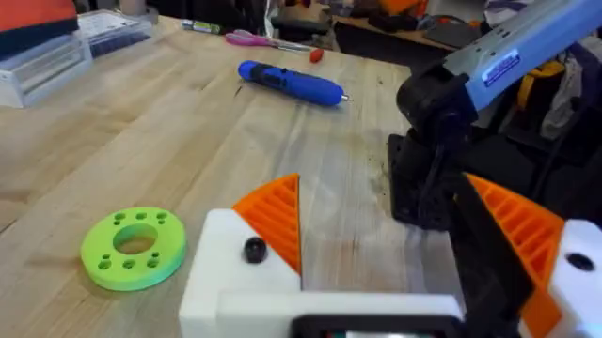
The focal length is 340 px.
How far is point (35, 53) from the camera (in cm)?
52.1
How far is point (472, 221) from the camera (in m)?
0.179
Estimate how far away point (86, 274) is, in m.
0.302
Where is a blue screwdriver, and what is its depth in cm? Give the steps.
Pixel: (290, 83)
Opposite edges: (288, 96), (295, 71)
Apparent span = √((295 − 288)² + (96 − 71)²) = 26 px
Physical span ≈ 4.5 cm
Depth = focal length × physical span / apparent span = 340 × 4.5 / 26 = 58.8 cm
